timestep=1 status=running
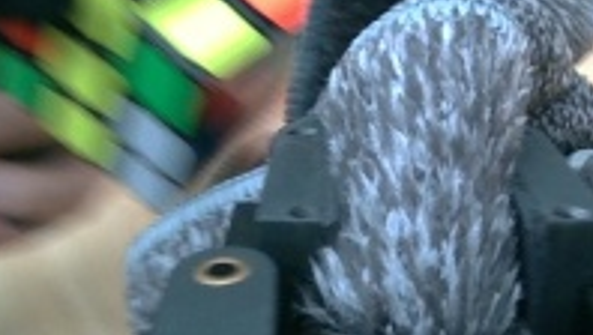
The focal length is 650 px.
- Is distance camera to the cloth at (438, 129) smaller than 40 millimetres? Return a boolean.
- false
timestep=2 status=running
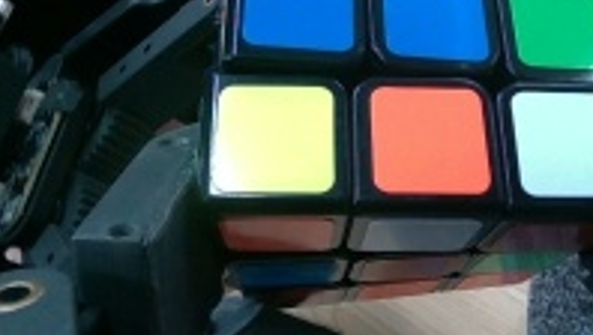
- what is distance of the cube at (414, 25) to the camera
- about 82 millimetres
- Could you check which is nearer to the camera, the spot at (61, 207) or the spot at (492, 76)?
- the spot at (492, 76)
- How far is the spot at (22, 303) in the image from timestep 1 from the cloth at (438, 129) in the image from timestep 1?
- about 315 millimetres
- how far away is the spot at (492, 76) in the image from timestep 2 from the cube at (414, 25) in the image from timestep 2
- about 12 millimetres
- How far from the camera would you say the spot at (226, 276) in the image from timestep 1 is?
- about 74 millimetres
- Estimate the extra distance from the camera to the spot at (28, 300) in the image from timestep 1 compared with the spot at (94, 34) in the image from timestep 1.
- about 224 millimetres
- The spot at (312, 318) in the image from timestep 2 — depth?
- about 315 millimetres
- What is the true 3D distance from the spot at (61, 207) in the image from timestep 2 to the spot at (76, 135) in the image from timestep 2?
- about 20 millimetres
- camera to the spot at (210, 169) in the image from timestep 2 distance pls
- about 73 millimetres
